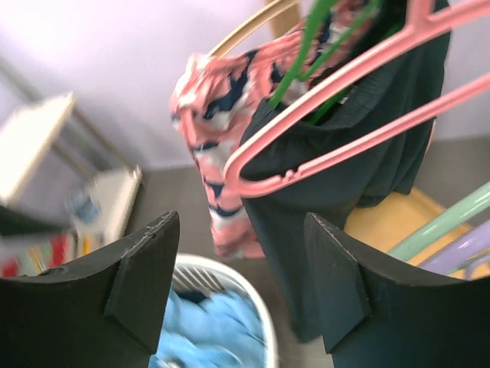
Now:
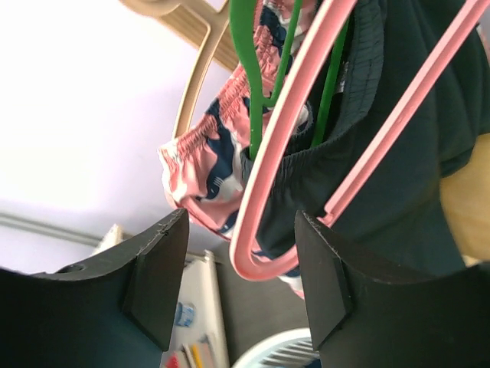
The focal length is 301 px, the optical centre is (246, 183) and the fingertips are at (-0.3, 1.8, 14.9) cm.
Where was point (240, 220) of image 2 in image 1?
[243, 149]
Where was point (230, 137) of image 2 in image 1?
[244, 84]
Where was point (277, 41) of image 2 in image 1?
[321, 38]
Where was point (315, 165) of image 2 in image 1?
[300, 139]
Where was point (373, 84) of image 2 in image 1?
[365, 111]
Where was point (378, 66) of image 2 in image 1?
[374, 101]
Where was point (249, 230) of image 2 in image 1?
[243, 159]
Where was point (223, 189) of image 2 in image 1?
[215, 118]
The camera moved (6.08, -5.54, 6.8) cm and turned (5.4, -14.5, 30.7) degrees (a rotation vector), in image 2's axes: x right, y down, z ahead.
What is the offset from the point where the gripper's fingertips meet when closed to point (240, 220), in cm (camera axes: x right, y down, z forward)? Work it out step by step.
In image 1: (243, 149)
Lens distortion: small
Corrected for the turn = (243, 149) rotated by (-5.4, 14.5, -30.7) degrees = (307, 162)
Parallax in x = 307 - 240 = 67 px
Pixels from centre = 307 - 246 = 61 px
Depth = (focal length · move right - pixels from centre · move ahead) / parallax = (301 · 6.08 - 61 · 6.8) / 67 = (1830.08 - 414.8) / 67 = 1415.28 / 67 = 21.1 cm
Right of the camera = (x - centre x) · depth / focal length = (240 - 246) · 21.1 / 301 = -0.4 cm
Down from the camera = (y - centre y) · depth / focal length = (220 - 183) · 21.1 / 301 = 2.6 cm
From the fingertips = (right, down, depth) - fingertips = (-0.4, 2.6, 21.1) - (-0.3, 1.8, 14.9) = (-0.1, 0.8, 6.2) cm
If I closed now, would that point be between the fingertips? no
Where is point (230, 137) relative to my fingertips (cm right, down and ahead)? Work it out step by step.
In image 1: (244, 84)
Lens distortion: small
Corrected for the turn = (244, 84) rotated by (-5.4, 14.5, -30.7) degrees = (274, 107)
Parallax in x = 274 - 230 = 44 px
Pixels from centre = 274 - 246 = 28 px
Depth = (focal length · move right - pixels from centre · move ahead) / parallax = (301 · 6.08 - 28 · 6.8) / 44 = (1830.08 - 190.4) / 44 = 1639.68 / 44 = 37.3 cm
Right of the camera = (x - centre x) · depth / focal length = (230 - 246) · 37.3 / 301 = -2.0 cm
Down from the camera = (y - centre y) · depth / focal length = (137 - 183) · 37.3 / 301 = -5.7 cm
From the fingertips = (right, down, depth) - fingertips = (-2.0, -5.7, 37.3) - (-0.3, 1.8, 14.9) = (-1.7, -7.5, 22.4) cm
If I closed now, would that point be between the fingertips? no
